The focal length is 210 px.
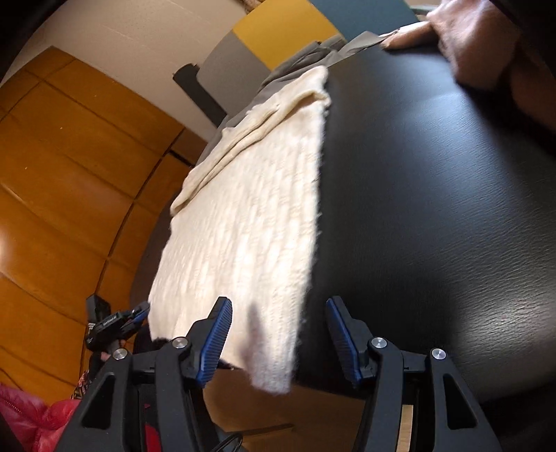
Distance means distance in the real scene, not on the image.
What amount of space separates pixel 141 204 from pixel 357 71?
1340 mm

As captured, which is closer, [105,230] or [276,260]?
[276,260]

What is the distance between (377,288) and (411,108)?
0.167m

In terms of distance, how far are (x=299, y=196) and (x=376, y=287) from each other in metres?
0.113

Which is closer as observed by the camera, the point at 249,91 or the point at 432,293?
the point at 432,293

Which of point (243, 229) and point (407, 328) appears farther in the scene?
point (243, 229)

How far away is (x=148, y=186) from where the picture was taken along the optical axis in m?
1.178

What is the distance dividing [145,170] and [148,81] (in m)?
0.757

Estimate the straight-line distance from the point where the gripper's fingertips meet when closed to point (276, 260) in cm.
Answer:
5.0

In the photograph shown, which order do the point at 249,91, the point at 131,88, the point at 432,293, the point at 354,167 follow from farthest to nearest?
the point at 131,88
the point at 249,91
the point at 354,167
the point at 432,293

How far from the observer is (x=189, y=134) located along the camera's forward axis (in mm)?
1471

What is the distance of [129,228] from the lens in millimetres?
1056

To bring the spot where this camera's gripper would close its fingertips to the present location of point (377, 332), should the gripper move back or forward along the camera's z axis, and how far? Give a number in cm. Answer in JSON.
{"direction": "back", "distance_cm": 3.1}

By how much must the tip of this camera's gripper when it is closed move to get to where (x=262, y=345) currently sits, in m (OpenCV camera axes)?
(-0.013, 0.041, 0.018)

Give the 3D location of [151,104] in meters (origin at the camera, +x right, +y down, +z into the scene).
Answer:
(-1.031, -1.126, 1.220)

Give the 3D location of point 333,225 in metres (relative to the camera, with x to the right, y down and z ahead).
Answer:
(0.041, -0.013, 0.154)

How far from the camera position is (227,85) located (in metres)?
0.893

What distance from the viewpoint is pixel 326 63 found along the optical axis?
1.820 feet

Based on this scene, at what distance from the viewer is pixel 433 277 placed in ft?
0.284

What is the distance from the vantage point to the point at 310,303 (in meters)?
0.138

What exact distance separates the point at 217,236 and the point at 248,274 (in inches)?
4.24

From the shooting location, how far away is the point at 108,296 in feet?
2.908

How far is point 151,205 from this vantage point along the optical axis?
118.5cm

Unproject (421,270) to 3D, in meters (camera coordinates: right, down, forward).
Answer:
(0.076, 0.015, 0.093)

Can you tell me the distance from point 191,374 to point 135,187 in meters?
1.438

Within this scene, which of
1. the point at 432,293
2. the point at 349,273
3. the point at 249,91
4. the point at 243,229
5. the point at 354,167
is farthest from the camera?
the point at 249,91

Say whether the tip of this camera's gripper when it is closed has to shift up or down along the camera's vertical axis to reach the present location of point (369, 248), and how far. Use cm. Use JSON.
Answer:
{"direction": "up", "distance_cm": 3.3}
